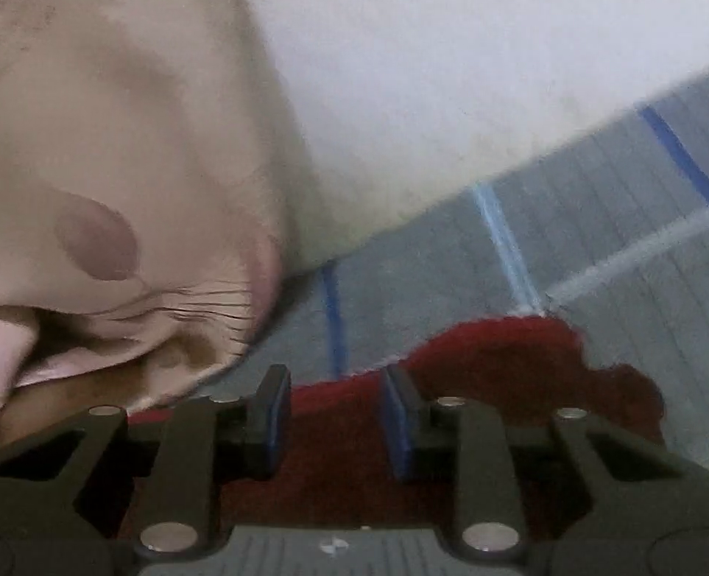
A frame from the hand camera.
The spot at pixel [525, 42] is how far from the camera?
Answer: 0.279 m
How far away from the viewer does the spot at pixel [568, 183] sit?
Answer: 0.274 m
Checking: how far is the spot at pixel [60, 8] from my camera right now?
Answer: 0.260 m
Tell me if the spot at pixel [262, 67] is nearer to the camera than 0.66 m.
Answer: yes
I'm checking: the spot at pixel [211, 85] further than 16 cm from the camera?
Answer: yes
